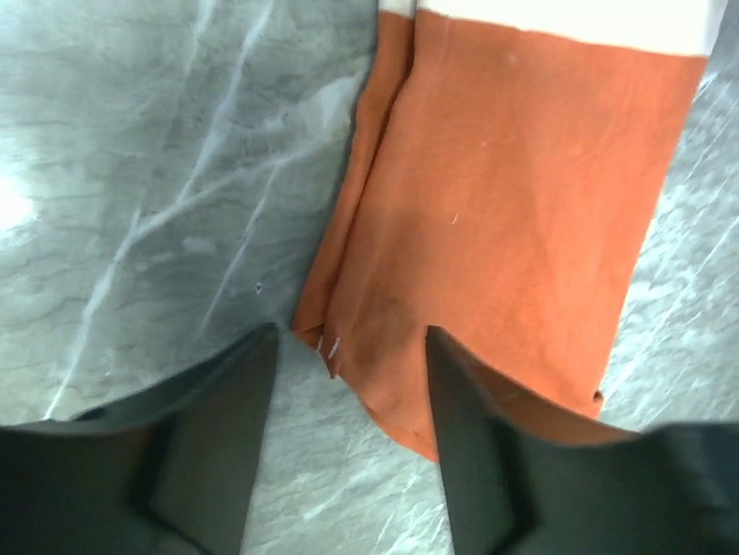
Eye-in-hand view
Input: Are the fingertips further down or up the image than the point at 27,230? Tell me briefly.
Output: In the image, the fingertips appear further down.
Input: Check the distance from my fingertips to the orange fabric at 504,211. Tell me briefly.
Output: The gap is 0.074 meters.
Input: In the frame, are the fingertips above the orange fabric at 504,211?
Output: No.
